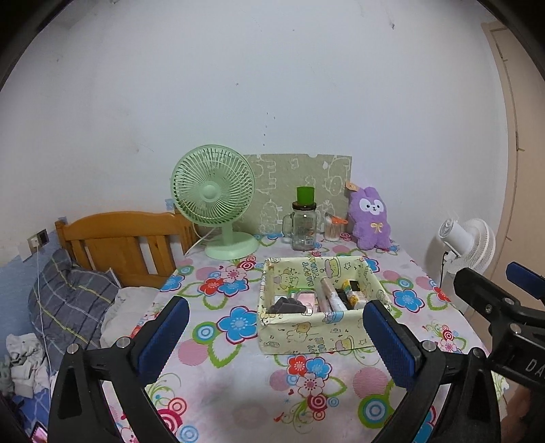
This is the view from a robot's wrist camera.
Q: The point at (247, 309) or the point at (335, 255): which one is farther away from the camera?
[A] the point at (247, 309)
[B] the point at (335, 255)
A: B
Q: The point at (151, 316) or the point at (157, 250): which one is farther away from the camera?
[A] the point at (151, 316)
[B] the point at (157, 250)
A: B
Q: What's the 3D distance the point at (452, 271) to the point at (335, 255)?
[A] 119 centimeters
[B] 56 centimeters
A: B
